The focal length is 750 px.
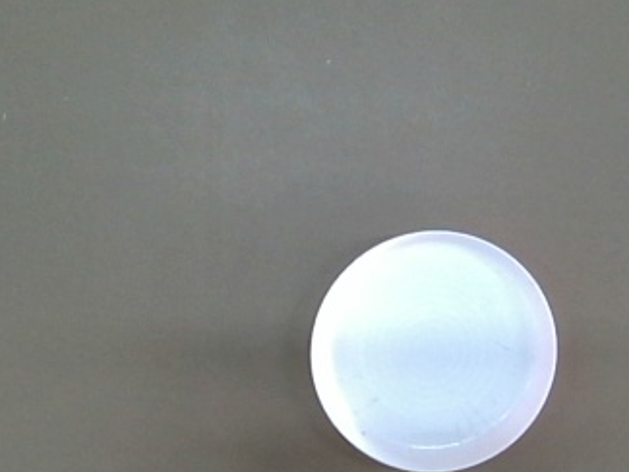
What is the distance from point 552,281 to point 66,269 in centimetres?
36.9

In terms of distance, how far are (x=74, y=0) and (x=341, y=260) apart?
0.269m

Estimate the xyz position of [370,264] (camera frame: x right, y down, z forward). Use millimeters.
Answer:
(42, 22, 557)

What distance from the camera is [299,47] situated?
56.9cm

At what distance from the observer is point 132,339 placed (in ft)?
1.894

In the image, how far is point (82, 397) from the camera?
1.901 ft

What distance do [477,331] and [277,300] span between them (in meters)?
0.154

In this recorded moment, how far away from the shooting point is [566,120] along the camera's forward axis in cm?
56.2

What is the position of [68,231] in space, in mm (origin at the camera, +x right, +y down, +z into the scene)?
(-184, -2, 577)

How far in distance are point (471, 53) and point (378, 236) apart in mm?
151

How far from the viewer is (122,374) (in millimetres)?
578

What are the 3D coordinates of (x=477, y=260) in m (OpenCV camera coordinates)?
(0.122, 0.018, 0.556)

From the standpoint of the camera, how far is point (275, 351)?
1.881ft

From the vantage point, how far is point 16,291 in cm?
57.9

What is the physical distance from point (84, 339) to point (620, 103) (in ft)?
1.451

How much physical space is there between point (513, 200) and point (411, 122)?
0.096 m

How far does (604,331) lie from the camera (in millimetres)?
564

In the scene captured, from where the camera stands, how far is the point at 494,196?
565mm
